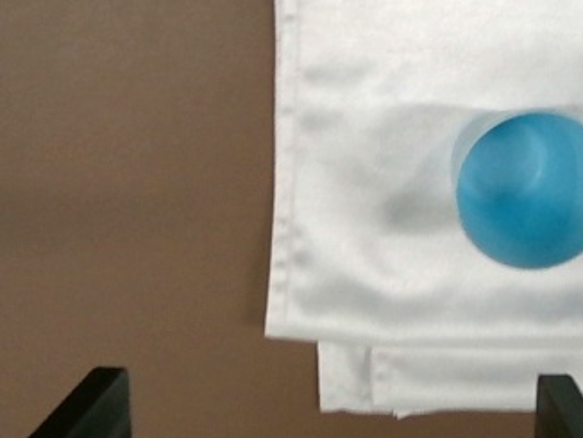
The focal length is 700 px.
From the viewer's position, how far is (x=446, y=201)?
39.6cm

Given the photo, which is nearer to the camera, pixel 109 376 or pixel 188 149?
pixel 109 376

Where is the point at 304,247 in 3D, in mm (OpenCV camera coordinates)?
(9, 16, 407)

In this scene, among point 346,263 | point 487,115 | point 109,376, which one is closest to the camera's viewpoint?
point 109,376

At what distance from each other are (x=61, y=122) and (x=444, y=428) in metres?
0.292

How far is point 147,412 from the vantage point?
449 mm

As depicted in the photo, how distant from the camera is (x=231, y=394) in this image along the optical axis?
0.441 meters

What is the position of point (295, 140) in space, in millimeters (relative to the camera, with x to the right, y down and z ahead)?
(3, -46, 398)

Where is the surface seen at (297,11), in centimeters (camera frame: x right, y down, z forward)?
(0.3, -11.5, 37.9)

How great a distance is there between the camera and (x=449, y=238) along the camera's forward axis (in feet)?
1.313

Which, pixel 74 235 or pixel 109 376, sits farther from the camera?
pixel 74 235

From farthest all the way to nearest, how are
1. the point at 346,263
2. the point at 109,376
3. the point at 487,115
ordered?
the point at 346,263 > the point at 487,115 > the point at 109,376

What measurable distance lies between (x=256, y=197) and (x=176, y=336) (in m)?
0.099

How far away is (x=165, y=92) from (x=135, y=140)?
33 mm

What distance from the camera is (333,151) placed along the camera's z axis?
1.300 feet

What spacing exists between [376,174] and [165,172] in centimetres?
12.2

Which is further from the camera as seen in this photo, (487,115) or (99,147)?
(99,147)

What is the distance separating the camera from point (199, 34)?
39.2 cm

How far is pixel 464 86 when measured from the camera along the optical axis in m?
0.380

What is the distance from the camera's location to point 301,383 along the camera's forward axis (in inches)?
17.13

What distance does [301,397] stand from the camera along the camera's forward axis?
1.435ft

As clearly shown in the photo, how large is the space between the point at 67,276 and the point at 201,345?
0.292 ft

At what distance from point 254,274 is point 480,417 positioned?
16.4 centimetres
